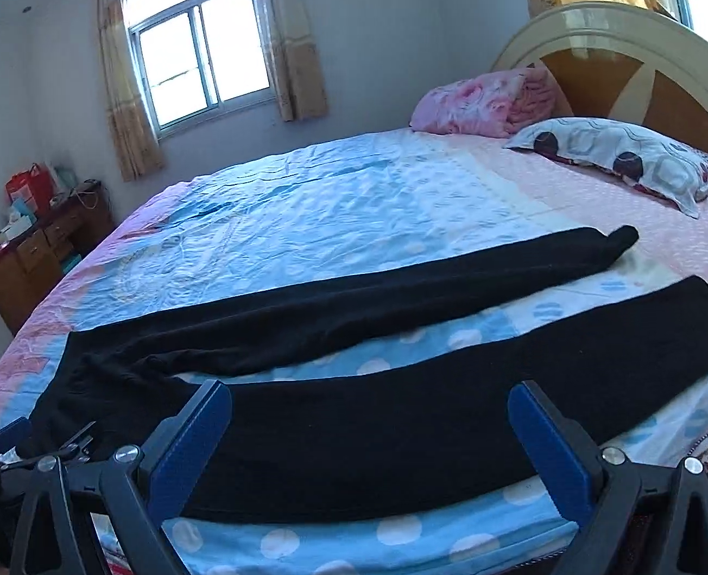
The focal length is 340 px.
true distance the point at (309, 315) to the point at (370, 232) (cm):
23
more distant of the point at (342, 6) / the point at (370, 232):
point at (342, 6)
distance from the point at (259, 30) to the point at (342, 6) (cm):
59
farther of the point at (124, 310) and the point at (309, 315):
point at (124, 310)
the point at (495, 186) depth (from camera) (cm):
63
